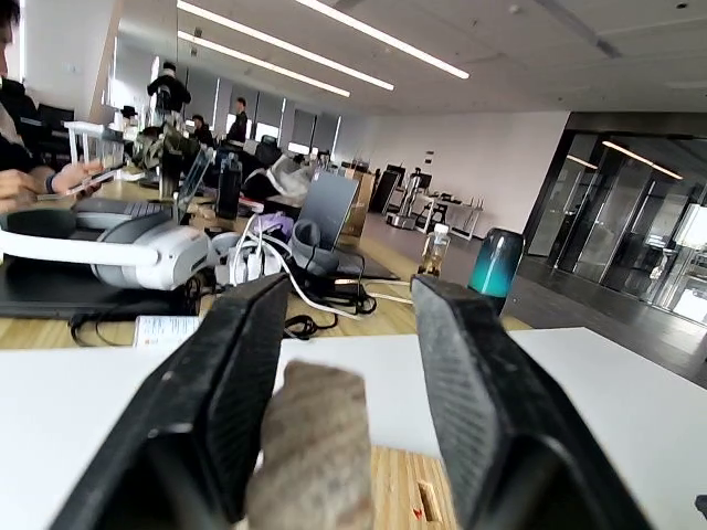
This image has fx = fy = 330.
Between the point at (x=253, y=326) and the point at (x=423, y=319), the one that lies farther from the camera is the point at (x=423, y=319).
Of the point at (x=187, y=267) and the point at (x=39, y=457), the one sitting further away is the point at (x=187, y=267).
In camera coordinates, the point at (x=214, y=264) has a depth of 65.2 centimetres.
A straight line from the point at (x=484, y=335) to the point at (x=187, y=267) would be 54.2 centimetres long.
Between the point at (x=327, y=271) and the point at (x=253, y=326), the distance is 72.4 centimetres.
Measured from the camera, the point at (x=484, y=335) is 6.5 centimetres away.
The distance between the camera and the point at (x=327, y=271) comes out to 79.1 centimetres.
